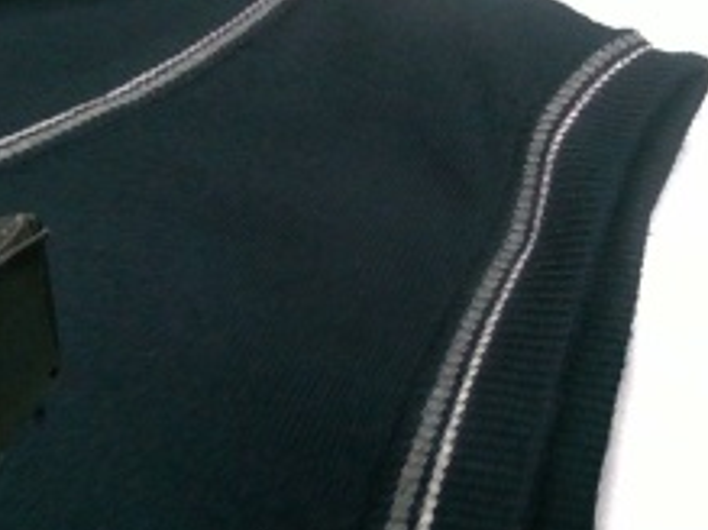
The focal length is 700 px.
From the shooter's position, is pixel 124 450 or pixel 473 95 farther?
pixel 473 95

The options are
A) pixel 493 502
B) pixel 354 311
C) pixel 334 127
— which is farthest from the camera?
pixel 334 127

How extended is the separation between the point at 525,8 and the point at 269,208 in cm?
10.9

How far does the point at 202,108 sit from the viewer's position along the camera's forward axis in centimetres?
20.2

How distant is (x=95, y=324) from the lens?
161 mm

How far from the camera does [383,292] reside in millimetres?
161

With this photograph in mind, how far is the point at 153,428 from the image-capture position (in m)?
0.14

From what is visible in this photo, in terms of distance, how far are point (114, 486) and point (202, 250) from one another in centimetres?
5.8

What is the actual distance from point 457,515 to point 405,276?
54 millimetres

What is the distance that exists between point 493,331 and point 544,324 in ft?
0.04

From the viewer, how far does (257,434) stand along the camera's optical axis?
144mm

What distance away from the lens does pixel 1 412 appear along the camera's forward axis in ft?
0.26

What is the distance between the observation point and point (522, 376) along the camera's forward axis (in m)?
0.14

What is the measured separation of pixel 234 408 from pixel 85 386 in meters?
0.03

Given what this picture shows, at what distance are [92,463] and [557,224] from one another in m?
0.12

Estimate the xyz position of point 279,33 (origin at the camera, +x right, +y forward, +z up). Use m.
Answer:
(-0.024, 0.221, 0.074)

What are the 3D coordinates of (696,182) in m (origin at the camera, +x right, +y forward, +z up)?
(0.085, 0.174, 0.021)

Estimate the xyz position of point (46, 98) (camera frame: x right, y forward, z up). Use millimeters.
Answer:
(-94, 209, 51)

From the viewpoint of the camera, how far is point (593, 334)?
0.15 metres

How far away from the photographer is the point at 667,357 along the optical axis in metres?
0.15

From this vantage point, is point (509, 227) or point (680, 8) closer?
point (509, 227)

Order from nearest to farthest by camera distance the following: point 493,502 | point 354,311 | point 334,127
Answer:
point 493,502
point 354,311
point 334,127
